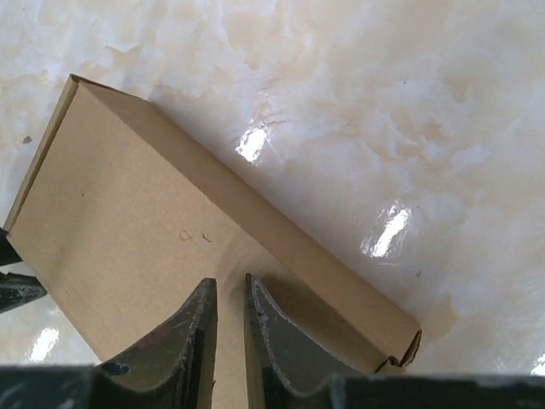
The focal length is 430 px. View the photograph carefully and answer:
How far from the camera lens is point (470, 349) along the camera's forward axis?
16.8 centimetres

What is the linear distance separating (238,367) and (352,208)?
0.271ft

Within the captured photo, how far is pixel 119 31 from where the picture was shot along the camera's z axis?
24.9cm

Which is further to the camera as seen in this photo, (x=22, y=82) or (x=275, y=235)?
(x=22, y=82)

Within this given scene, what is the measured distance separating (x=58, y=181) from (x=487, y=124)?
0.184 metres

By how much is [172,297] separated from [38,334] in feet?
0.552

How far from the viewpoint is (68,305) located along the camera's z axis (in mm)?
195

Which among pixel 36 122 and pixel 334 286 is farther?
pixel 36 122

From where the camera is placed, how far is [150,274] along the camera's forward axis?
170mm

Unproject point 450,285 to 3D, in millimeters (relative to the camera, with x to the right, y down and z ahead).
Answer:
(70, 32, 171)

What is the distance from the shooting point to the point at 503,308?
0.537 feet

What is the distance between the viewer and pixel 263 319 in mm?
104

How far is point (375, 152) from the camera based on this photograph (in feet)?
0.609

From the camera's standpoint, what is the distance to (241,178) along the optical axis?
212 mm

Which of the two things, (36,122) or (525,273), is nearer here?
(525,273)

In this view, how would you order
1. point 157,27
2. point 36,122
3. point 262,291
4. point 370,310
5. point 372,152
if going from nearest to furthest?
1. point 262,291
2. point 370,310
3. point 372,152
4. point 157,27
5. point 36,122

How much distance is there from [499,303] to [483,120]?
0.070 metres

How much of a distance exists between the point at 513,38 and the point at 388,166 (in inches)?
2.48

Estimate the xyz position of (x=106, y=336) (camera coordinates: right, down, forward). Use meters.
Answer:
(-0.075, 0.060, 0.185)

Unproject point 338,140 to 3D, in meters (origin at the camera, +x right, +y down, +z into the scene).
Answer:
(0.029, -0.028, 0.193)

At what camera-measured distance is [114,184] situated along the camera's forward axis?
177 millimetres

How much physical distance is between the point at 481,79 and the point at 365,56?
0.047 metres

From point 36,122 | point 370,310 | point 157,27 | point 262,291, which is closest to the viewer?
point 262,291
